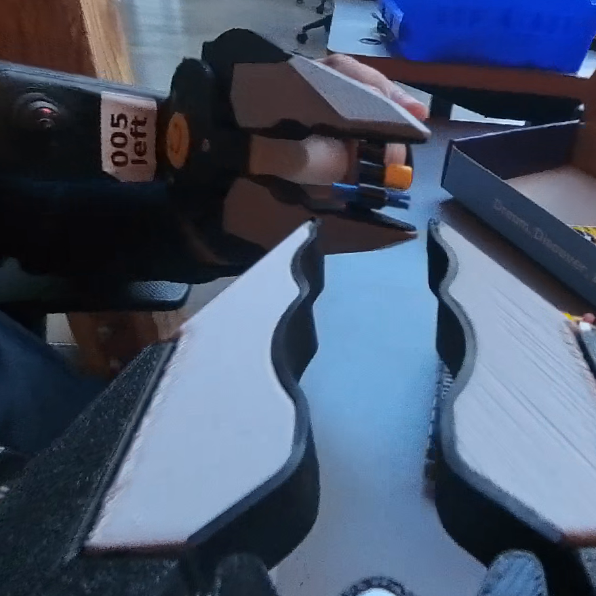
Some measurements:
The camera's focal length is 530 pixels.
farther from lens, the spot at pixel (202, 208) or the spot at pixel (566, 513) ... The spot at pixel (202, 208).
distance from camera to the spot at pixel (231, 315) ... 0.104 meters.
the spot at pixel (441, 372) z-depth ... 0.392 meters.
